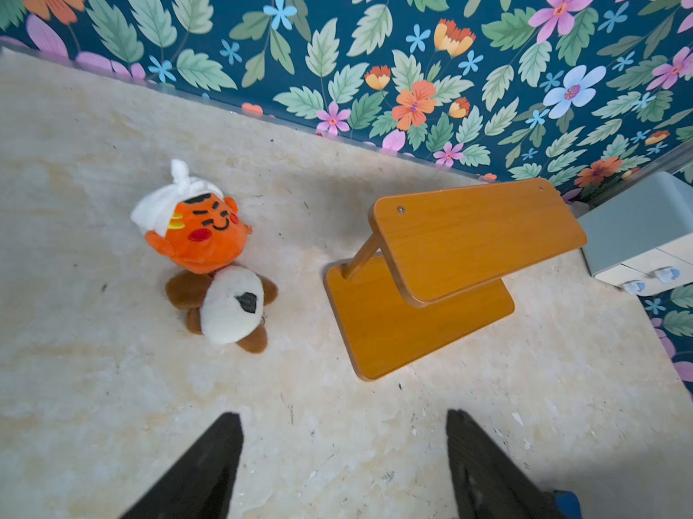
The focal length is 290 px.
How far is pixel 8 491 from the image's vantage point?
204mm

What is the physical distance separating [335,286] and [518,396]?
0.299 m

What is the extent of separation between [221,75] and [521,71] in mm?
464

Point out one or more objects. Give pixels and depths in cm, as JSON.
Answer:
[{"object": "orange plush", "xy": [199, 234], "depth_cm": 27.5}, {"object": "brown-white plush", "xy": [230, 310], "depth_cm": 27.7}]

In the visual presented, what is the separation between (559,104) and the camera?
0.523m

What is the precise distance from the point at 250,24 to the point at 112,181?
0.246m

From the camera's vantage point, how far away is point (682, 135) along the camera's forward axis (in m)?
0.603

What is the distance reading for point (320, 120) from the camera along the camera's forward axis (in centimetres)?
49.5

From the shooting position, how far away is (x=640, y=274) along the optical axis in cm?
57.8

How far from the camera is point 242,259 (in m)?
0.340

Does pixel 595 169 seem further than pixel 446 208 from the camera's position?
Yes

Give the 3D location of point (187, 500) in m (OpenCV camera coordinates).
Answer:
(-0.034, 0.049, 0.062)

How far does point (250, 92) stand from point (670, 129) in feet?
2.695

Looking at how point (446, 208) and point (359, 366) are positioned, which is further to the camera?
point (359, 366)

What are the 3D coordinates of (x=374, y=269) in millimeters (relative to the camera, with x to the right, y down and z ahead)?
(38, 13, 391)

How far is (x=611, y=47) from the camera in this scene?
1.465ft

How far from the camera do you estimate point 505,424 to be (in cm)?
37.5

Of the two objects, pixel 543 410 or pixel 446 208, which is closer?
pixel 446 208
